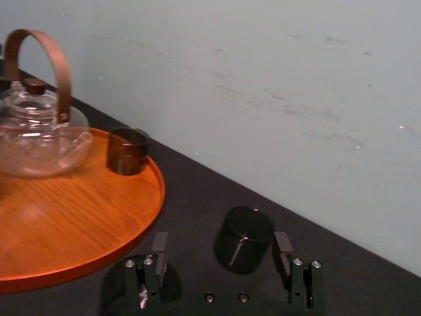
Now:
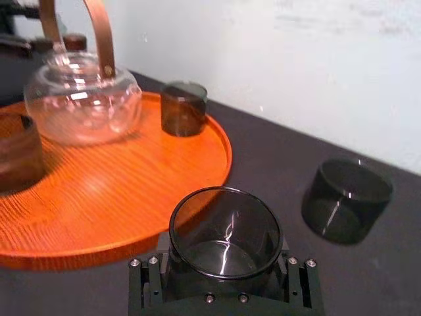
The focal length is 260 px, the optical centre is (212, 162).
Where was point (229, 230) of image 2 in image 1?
hidden
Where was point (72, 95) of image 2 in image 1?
[25, 134]
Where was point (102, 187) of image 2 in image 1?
[44, 218]
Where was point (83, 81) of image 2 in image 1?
[37, 121]
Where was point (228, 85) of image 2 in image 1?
[170, 130]
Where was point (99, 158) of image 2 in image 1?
[44, 190]
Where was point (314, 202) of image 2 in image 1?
[221, 240]
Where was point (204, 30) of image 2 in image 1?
[154, 82]
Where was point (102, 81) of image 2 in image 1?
[56, 123]
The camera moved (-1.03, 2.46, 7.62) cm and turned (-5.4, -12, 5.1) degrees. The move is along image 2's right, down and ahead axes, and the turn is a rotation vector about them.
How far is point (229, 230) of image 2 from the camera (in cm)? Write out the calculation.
Match in image 1: hidden, so can't triangulate
Estimated depth: about 19.3 cm
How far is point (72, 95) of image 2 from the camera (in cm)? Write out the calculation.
Match in image 1: (25, 134)
Lens distortion: small
With the camera's turn undone = (25, 134) rotated by (5.4, 12, -5.1) degrees = (94, 126)
Parallax in y = 126 - 95 = 31 px
Pixels from centre = 126 - 162 = -36 px
Depth = (focal length * move down - pixels from centre * move ahead) / parallax = (260 * 2.46 - (-36) * 7.62) / 31 = (639.6 - (-274.32)) / 31 = 913.92 / 31 = 29.5 cm
